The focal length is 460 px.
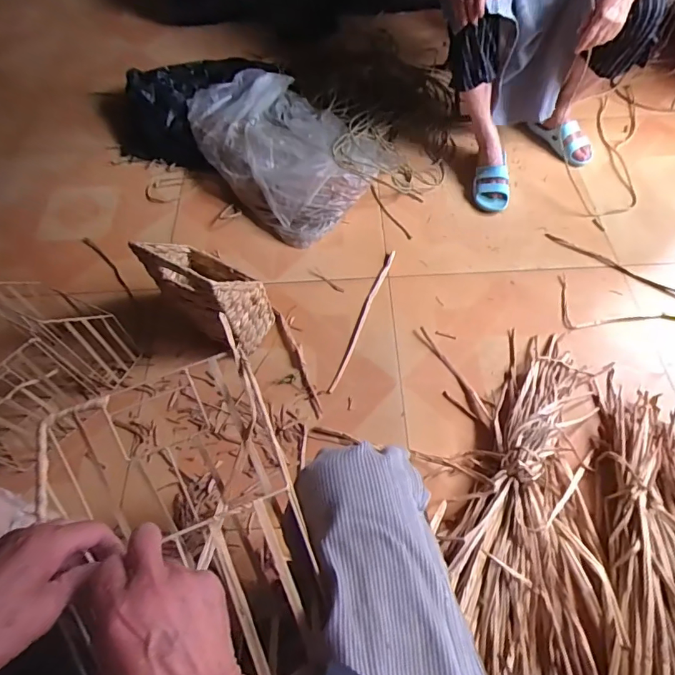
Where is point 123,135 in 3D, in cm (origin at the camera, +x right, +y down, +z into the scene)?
(-65.4, -61.6, 138.2)

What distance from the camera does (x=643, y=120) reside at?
56.70 inches

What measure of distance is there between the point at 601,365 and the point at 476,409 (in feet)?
1.016

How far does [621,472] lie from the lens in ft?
2.865

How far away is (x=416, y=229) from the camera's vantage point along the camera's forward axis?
1.253 meters

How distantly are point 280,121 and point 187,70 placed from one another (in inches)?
18.29

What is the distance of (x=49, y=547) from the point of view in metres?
0.325

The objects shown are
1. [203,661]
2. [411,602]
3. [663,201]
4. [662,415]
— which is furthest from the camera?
[663,201]

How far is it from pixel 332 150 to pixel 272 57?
2.490 ft

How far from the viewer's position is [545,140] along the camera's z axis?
1.369m

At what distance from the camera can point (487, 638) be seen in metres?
0.769

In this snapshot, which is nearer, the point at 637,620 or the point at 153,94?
the point at 637,620

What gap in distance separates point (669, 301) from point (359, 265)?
0.757 m

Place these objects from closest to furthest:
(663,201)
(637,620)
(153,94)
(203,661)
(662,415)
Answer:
(203,661) → (637,620) → (662,415) → (663,201) → (153,94)

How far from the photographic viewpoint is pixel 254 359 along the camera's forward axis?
106.2cm

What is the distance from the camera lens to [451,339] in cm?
108.3

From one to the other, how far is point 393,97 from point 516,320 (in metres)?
0.883

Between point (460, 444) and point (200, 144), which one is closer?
point (460, 444)

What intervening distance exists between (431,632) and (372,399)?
0.627 m

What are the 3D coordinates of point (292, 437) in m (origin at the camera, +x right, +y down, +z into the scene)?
(-0.097, 0.214, 0.980)

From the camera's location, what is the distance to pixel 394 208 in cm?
127.5

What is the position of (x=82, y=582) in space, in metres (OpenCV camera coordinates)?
(-0.191, 0.183, 0.341)

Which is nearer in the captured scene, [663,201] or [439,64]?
[663,201]
